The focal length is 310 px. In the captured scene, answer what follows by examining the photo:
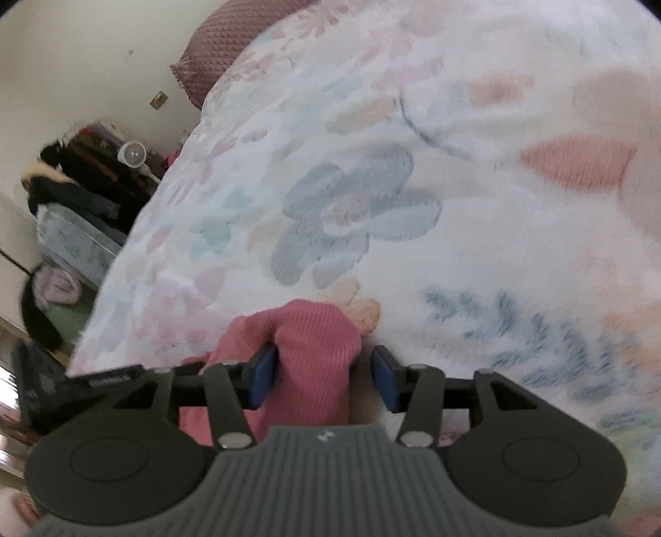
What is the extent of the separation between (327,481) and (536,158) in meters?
0.23

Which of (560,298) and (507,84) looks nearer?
(560,298)

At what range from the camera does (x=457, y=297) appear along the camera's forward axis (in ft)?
0.54

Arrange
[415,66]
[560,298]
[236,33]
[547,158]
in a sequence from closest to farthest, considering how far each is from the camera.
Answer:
[560,298] < [547,158] < [415,66] < [236,33]

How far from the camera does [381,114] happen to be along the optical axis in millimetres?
326

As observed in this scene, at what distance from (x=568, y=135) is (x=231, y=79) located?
5.262 ft

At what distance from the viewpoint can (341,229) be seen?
0.880ft

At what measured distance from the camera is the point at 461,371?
139 millimetres

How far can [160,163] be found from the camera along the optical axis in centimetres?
229.7

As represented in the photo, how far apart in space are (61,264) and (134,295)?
61.50 inches

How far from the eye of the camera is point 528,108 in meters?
0.20

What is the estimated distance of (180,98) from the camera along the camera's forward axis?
6.366ft

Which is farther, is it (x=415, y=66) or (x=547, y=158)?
(x=415, y=66)

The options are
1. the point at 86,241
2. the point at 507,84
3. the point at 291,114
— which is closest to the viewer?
the point at 507,84

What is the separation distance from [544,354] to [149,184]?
2.69 meters

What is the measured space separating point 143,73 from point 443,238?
104.08 inches

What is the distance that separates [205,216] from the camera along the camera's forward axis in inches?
20.38

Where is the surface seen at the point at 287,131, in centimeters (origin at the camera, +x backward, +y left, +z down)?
(-49.8, 6.7, -25.8)

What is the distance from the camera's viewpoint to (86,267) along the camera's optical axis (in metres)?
1.55

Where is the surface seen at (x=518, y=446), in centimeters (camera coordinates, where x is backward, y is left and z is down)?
(-4.8, -4.0, 3.5)

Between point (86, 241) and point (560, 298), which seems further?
point (86, 241)

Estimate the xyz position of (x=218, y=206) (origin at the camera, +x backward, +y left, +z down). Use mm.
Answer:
(-503, 186, -124)

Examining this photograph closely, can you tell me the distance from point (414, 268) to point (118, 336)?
59.7cm
